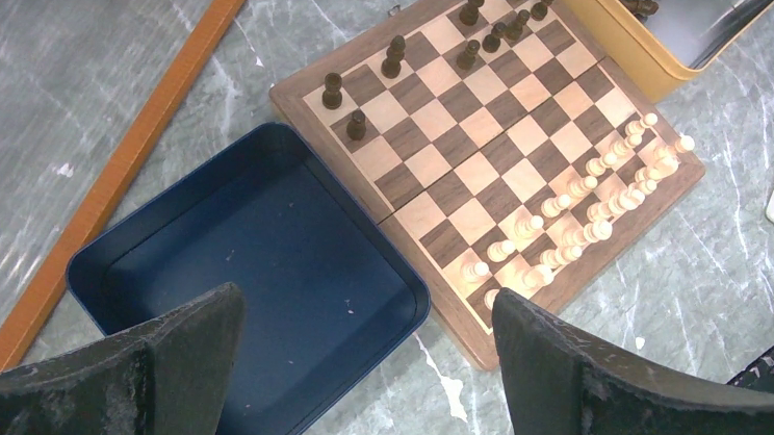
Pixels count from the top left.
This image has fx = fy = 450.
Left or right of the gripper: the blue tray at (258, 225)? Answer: Should be left.
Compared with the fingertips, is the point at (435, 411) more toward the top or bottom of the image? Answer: The point at (435, 411) is nearer the bottom of the image than the fingertips.
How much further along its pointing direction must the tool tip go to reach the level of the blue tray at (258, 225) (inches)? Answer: 6.2 in.
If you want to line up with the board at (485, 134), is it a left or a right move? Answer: Right.
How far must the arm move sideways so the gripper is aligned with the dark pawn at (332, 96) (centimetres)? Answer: My estimate is 3.8 cm left.
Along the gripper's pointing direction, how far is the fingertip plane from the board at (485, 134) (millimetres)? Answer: 235 mm forward.
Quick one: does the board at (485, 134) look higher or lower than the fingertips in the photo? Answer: The board at (485, 134) is higher in the photo.
